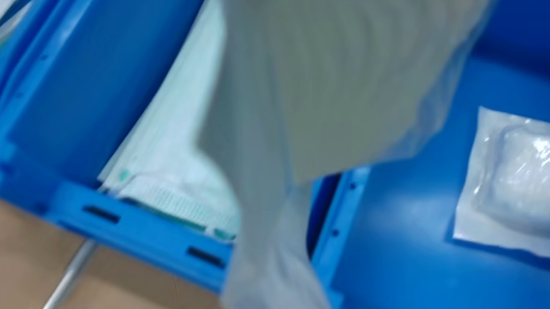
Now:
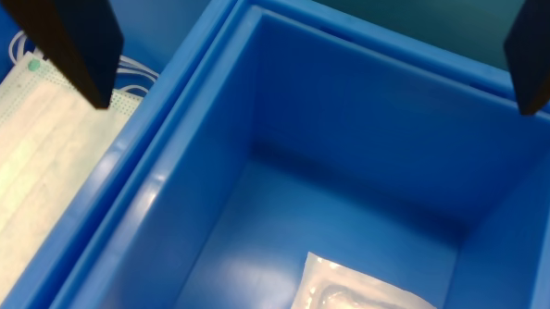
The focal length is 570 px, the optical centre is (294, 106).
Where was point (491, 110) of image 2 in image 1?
out of view
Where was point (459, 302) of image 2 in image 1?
out of view
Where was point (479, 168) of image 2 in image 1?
out of view
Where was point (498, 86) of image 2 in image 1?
out of view
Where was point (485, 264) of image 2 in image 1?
out of view
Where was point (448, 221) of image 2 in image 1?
out of view
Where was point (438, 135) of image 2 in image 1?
out of view
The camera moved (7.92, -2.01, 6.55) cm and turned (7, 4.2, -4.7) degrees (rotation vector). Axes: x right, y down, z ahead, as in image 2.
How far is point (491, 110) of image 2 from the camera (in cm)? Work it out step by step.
Same point in image 1: out of view, so can't triangulate
Depth by eye ~ 23.6 cm
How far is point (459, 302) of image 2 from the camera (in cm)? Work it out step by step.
Same point in image 1: out of view, so can't triangulate
Depth by eye ~ 27.5 cm
